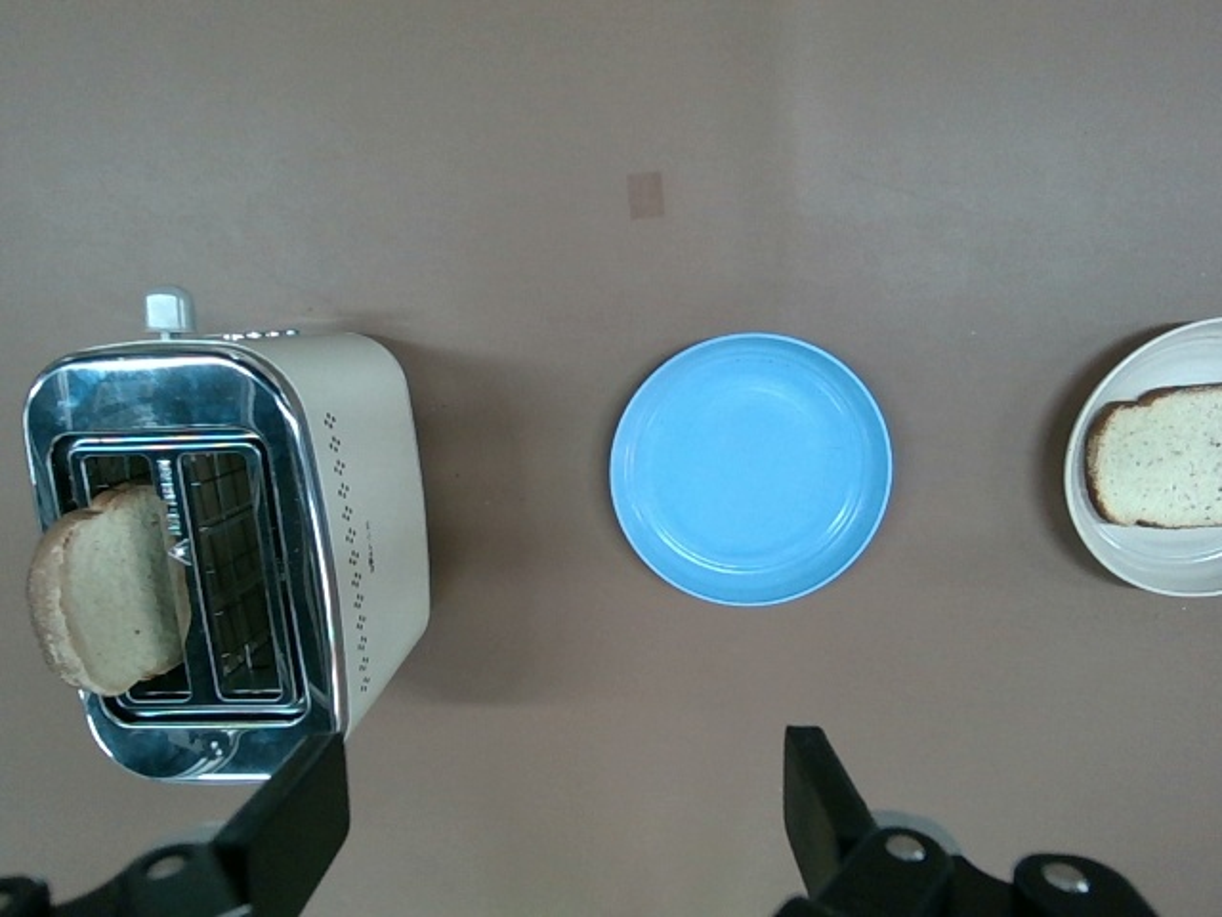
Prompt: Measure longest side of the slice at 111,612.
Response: Approximately 97 mm

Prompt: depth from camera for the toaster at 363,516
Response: Approximately 432 mm

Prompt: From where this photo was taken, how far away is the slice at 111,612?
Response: Approximately 374 mm

